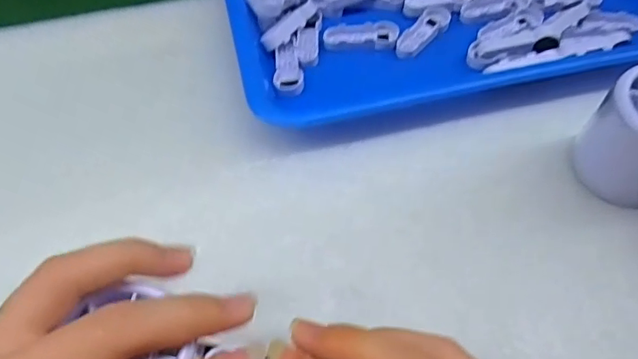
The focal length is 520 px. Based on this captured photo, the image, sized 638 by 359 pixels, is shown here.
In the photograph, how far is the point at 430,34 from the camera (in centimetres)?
36.1

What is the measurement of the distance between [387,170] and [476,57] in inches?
4.24

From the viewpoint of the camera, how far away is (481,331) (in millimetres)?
251

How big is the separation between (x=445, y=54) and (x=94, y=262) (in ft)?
0.857

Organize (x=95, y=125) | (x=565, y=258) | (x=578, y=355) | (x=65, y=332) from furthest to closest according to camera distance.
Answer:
(x=95, y=125) > (x=565, y=258) > (x=578, y=355) > (x=65, y=332)

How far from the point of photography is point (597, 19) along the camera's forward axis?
36.1cm

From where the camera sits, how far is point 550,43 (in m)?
0.333

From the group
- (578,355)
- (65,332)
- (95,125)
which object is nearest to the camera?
(65,332)

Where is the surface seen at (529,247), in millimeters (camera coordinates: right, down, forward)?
(113, 36, 278)

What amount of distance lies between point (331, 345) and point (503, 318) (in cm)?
10.1

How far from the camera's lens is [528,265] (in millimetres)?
271

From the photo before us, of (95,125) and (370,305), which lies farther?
(95,125)

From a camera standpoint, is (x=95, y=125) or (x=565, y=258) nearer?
(x=565, y=258)

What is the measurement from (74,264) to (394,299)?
150mm

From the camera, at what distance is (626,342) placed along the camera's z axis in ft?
0.812

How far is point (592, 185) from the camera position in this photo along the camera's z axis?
291 mm

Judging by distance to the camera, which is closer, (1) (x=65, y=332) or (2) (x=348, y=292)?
(1) (x=65, y=332)

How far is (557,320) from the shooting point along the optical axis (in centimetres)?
25.3

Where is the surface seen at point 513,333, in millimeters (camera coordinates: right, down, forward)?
(94, 74, 250)

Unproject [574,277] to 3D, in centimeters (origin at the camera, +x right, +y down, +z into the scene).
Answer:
(13.1, 5.0, 26.5)

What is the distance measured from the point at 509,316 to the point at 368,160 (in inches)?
4.63

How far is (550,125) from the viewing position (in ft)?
1.033

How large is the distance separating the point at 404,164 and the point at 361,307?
0.094m
